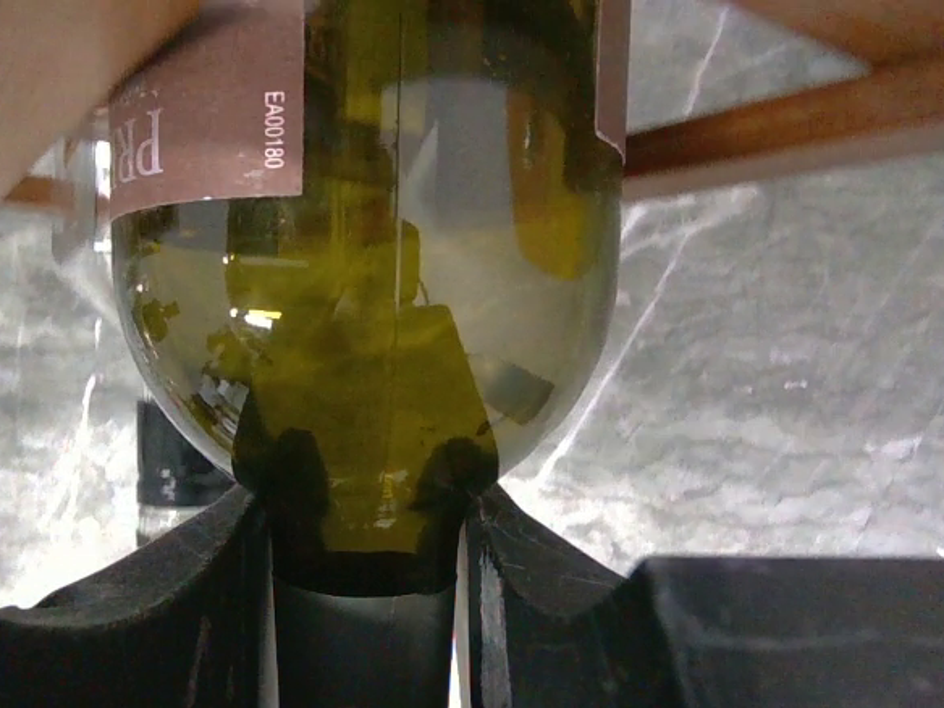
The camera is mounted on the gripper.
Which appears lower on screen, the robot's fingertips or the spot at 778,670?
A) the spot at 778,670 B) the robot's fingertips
A) the spot at 778,670
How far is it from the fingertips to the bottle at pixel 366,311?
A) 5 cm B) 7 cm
B) 7 cm
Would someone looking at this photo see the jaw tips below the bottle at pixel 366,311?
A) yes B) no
A) yes
